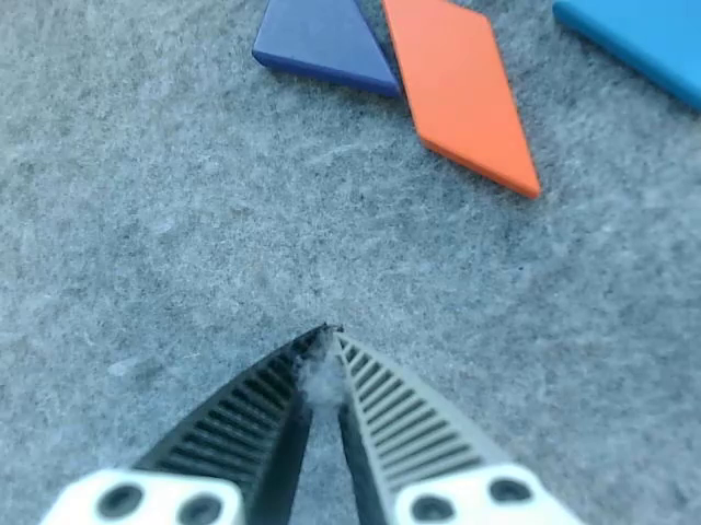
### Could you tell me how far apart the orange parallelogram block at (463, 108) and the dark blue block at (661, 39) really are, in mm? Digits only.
47

